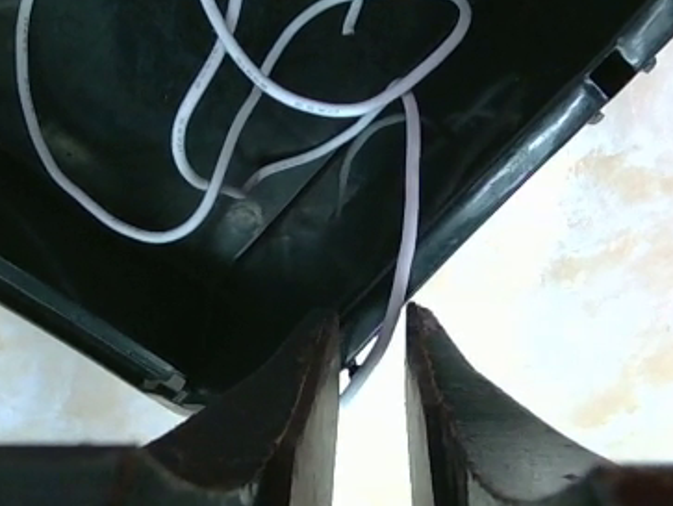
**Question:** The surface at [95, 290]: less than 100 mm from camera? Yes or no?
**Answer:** no

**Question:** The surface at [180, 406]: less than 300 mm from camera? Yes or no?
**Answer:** yes

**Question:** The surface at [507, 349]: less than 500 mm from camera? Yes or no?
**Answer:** yes

